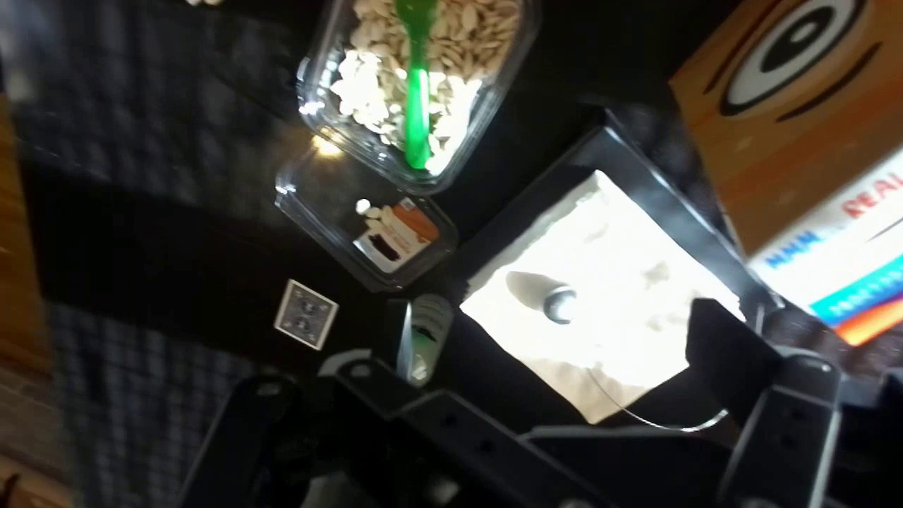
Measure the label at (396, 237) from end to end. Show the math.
Real span ≈ 6.5 cm
Edges: (373, 208), (412, 257)
Span in pixels = √((412 − 373)² + (257 − 208)²) = 63 px
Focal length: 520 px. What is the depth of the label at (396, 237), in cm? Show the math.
Depth = focal length × real span ÷ span in pixels = 520 × 6.5 ÷ 63 = 53.7 cm
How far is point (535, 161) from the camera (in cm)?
46.4
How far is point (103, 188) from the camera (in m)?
0.60
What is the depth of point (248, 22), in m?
0.46
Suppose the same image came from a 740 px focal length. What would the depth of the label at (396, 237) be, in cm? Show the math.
Depth = focal length × real span ÷ span in pixels = 740 × 6.5 ÷ 63 = 76.3 cm
